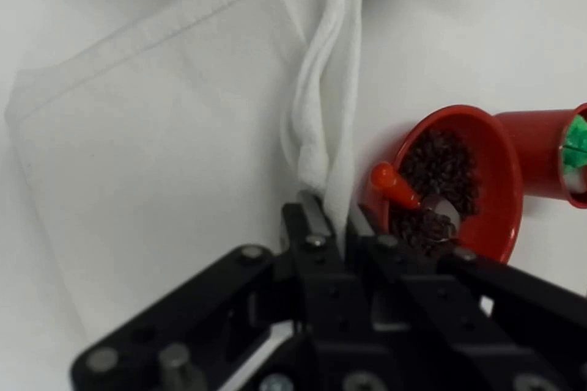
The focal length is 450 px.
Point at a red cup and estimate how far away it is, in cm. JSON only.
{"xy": [538, 127], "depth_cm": 42.5}
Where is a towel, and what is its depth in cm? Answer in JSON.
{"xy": [177, 129], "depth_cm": 19.1}
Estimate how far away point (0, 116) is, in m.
0.241
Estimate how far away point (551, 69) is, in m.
0.483
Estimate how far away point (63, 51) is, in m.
0.252
